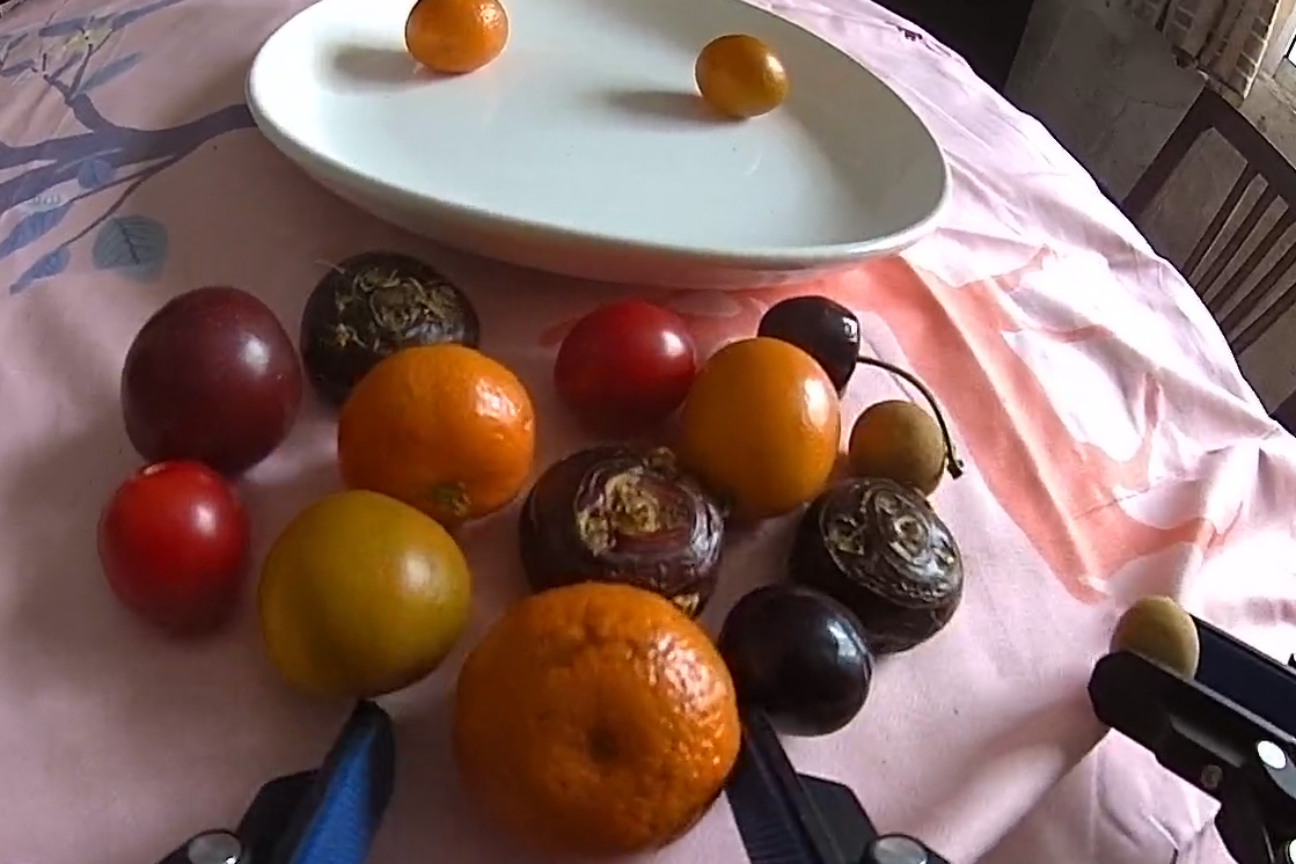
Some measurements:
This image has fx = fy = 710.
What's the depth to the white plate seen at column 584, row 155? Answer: ~22 cm
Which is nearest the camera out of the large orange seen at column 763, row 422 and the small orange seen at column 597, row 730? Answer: the small orange
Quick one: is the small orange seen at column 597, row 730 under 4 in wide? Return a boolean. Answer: true
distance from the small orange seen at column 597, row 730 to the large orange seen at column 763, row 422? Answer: ~8 cm
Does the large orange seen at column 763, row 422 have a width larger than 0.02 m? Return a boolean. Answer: true
